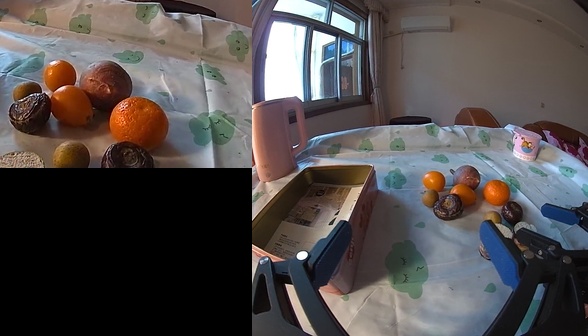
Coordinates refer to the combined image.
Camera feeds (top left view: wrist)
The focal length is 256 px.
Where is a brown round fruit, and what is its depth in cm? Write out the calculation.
Pixel: (106, 85)
Endpoints: (88, 97), (124, 69)
Size in pixels = sqrt((124 - 88)**2 + (97 - 69)**2) = 46 px
Real size ~ 4.1 cm
Depth = focal length * real size / size in pixels = 256 * 4.1 / 46 = 22.8 cm
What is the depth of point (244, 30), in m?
0.400
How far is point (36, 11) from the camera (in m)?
0.474
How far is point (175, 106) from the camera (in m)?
0.262
